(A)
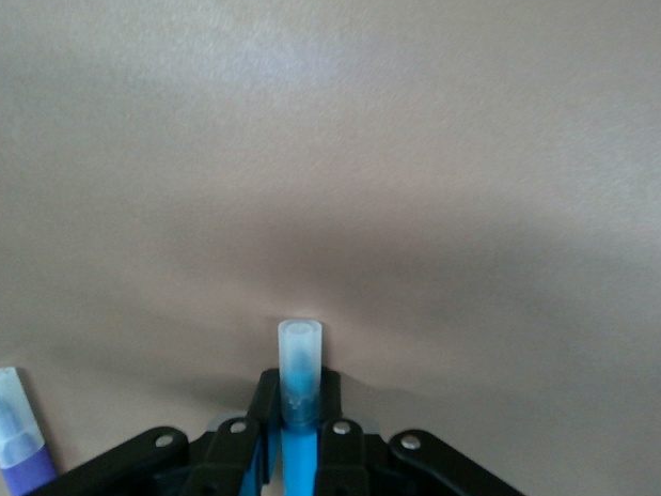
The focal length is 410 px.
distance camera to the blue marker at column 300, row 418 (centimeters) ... 14.5
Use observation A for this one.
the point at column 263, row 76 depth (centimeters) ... 13.3
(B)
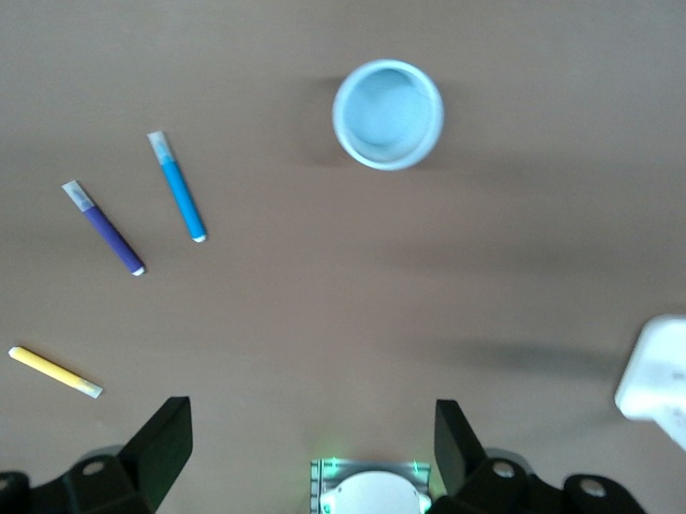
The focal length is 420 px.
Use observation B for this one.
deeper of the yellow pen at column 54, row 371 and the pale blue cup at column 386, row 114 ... yellow pen
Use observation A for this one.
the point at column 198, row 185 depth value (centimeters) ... 14.2
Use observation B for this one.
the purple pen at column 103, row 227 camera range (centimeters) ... 49.6
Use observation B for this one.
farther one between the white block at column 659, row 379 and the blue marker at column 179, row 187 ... white block
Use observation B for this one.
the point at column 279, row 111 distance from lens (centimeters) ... 44.7
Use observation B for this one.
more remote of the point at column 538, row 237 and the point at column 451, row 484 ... point at column 538, row 237
